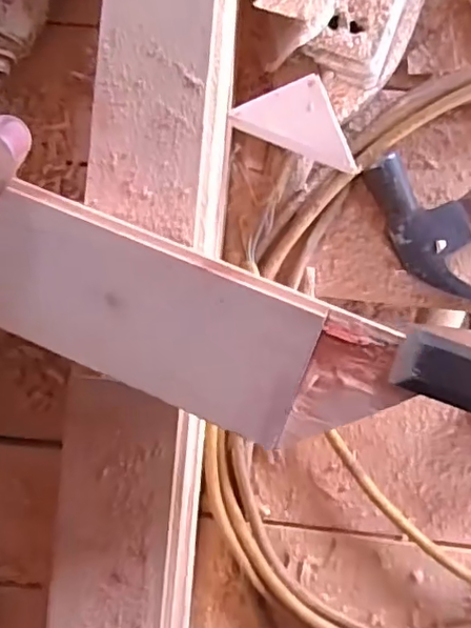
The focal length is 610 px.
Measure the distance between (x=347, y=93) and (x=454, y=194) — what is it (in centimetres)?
10.6

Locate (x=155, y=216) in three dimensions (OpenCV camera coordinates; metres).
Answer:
(-0.039, -0.047, 0.288)

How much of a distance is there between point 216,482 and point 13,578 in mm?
137

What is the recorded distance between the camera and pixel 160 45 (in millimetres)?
285

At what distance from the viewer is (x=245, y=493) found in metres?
0.427

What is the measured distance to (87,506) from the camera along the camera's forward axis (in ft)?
0.978

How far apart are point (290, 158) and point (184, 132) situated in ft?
0.417

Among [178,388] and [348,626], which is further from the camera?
[348,626]

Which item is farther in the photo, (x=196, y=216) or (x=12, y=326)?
(x=196, y=216)

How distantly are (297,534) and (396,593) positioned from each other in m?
0.081

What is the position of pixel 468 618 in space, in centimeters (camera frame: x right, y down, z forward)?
(16.3, 21.2, 43.7)

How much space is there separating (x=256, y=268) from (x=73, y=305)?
185 mm

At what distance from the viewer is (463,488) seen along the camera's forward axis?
43.4 centimetres

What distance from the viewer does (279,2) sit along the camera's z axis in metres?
0.351

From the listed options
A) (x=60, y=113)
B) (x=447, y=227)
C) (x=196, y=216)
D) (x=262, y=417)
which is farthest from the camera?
(x=447, y=227)

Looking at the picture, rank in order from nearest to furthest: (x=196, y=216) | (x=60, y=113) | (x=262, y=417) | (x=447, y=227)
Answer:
(x=262, y=417)
(x=196, y=216)
(x=60, y=113)
(x=447, y=227)

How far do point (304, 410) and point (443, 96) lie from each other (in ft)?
0.875

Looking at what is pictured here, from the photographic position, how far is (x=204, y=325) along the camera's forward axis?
236 millimetres

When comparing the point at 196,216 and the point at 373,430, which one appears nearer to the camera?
the point at 196,216

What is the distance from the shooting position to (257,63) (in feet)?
1.345

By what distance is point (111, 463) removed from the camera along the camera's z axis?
0.968ft

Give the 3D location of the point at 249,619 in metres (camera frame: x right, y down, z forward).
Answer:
(0.010, 0.215, 0.442)

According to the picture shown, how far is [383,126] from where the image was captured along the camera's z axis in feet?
1.328
